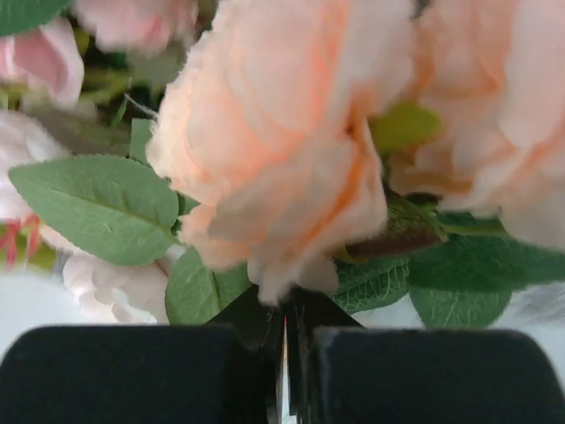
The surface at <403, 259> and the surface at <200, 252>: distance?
2.3 inches
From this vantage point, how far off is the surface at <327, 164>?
3.3 inches
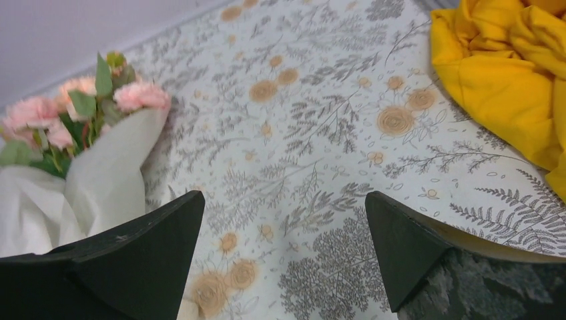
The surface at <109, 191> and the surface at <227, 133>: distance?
6.1 inches
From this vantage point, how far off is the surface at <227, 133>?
15.3 inches
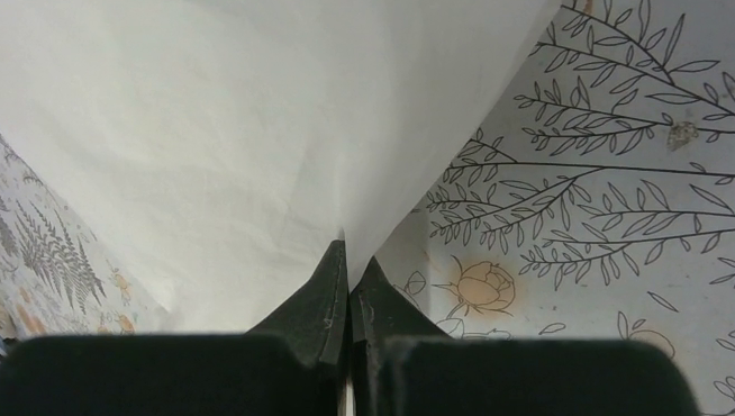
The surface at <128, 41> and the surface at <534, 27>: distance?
6.3 inches
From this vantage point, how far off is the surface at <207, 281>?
9.2 inches
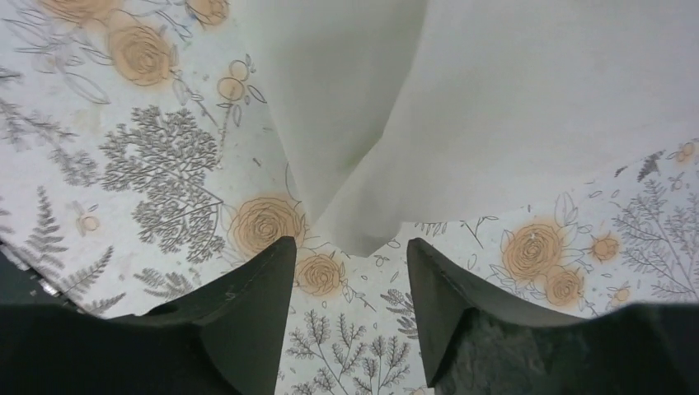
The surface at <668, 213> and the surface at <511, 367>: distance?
10.8 inches
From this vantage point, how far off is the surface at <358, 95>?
7.4 inches
